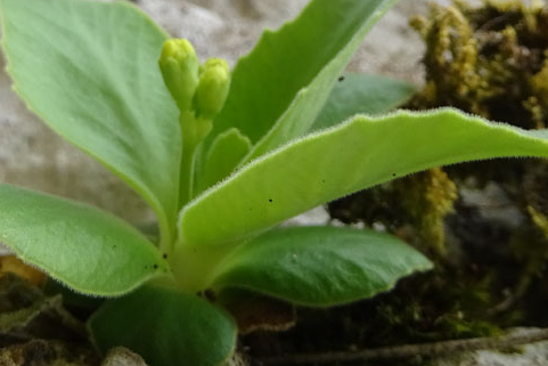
Of the two, the plant stem at column 189, row 152 and the broad green leaf at column 360, row 167, the farther is the plant stem.
Edge to edge, the bud cluster spans 8 millimetres.
